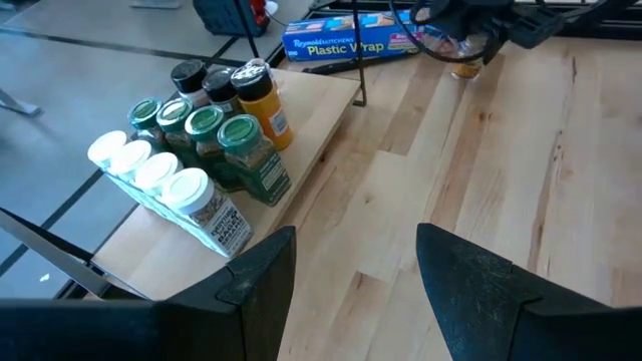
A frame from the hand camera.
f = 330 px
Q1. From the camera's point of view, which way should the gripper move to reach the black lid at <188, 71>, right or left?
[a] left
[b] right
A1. [a] left

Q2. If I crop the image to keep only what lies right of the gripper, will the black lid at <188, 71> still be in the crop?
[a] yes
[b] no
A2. [b] no

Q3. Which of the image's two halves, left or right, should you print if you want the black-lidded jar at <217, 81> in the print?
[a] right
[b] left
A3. [b] left

